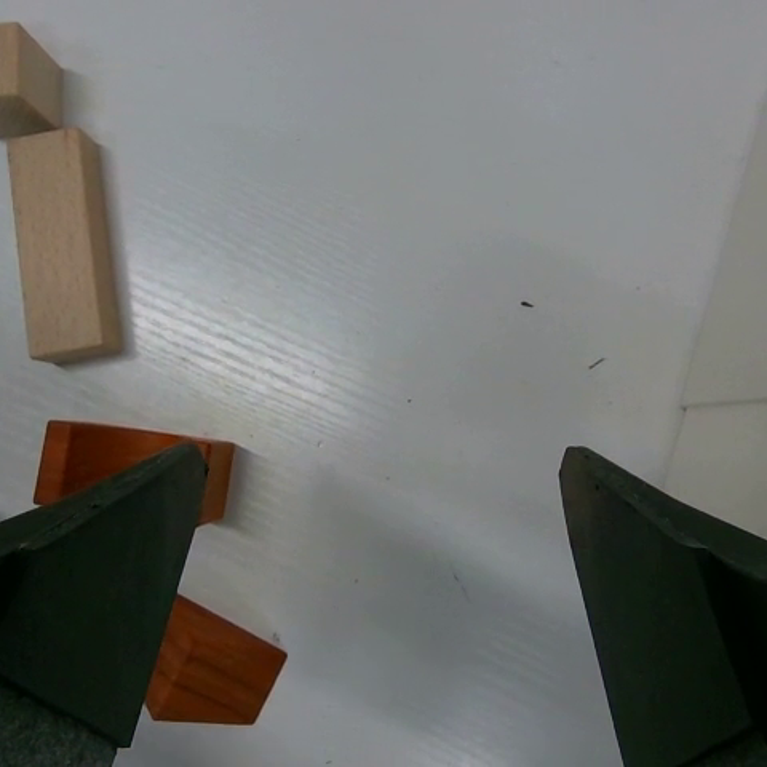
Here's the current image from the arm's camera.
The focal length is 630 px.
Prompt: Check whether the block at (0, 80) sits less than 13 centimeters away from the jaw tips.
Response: no

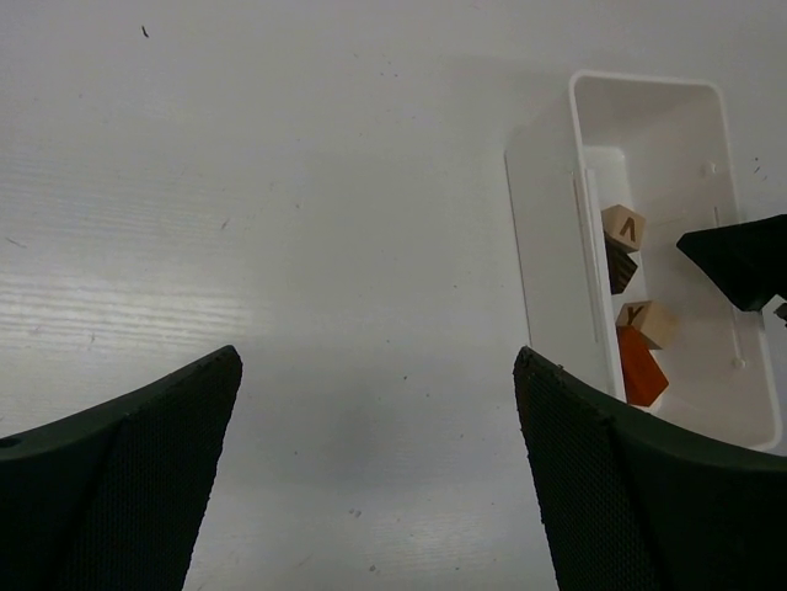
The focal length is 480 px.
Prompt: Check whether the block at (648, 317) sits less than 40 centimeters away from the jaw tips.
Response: yes

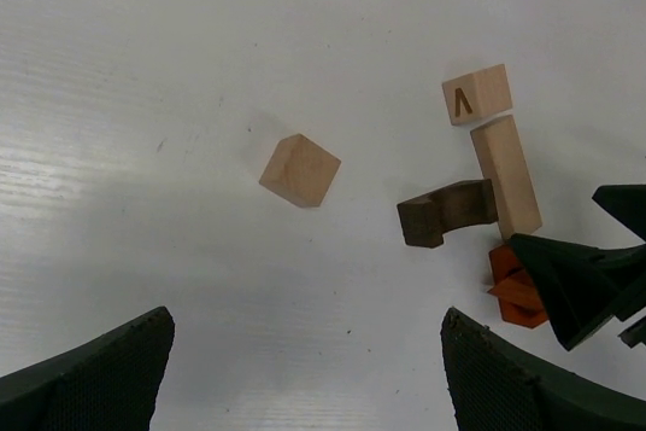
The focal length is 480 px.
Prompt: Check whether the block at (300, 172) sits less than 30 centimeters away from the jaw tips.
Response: yes

